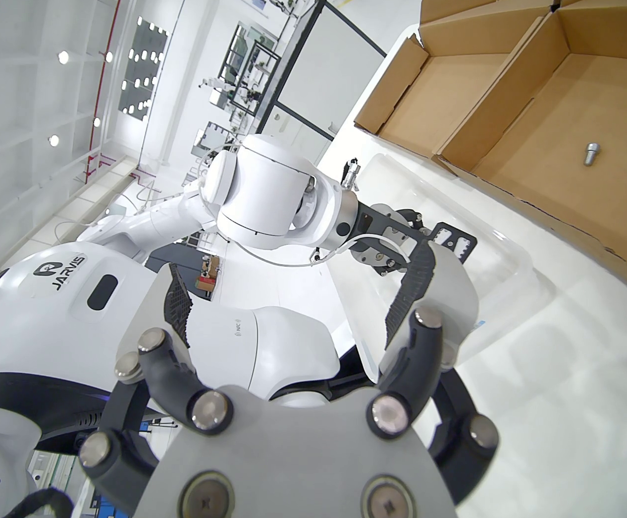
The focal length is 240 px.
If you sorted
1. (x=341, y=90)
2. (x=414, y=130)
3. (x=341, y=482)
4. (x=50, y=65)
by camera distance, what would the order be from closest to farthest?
1. (x=341, y=482)
2. (x=414, y=130)
3. (x=341, y=90)
4. (x=50, y=65)

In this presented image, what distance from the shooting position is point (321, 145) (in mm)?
1042

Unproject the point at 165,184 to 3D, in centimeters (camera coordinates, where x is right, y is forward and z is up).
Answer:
(-375.8, 566.8, 188.2)

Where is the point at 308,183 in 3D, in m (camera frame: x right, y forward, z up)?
(-0.008, 0.239, 0.077)

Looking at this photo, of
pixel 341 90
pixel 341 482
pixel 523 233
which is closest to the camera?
pixel 341 482

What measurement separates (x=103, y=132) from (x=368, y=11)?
5.899 metres

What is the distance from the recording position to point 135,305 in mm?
363

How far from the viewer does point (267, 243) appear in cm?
23.6

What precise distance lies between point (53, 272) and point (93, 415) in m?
0.223

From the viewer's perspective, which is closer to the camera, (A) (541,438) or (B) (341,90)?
(A) (541,438)

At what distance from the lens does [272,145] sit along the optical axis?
20.0cm

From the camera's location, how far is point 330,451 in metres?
0.053

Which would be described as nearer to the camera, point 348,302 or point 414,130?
point 348,302

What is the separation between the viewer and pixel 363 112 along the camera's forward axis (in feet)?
1.828

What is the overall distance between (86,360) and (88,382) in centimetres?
3.0

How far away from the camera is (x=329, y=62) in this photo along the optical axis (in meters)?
0.826

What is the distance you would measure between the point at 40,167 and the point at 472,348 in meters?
6.587

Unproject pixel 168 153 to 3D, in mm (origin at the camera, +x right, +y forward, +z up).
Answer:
(-3549, 5397, 2538)

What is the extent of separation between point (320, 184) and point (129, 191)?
6.989m

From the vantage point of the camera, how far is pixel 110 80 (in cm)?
431.4

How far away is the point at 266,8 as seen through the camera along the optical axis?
4.220 meters

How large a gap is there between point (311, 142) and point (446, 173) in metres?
0.763

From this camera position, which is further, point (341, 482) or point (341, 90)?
point (341, 90)
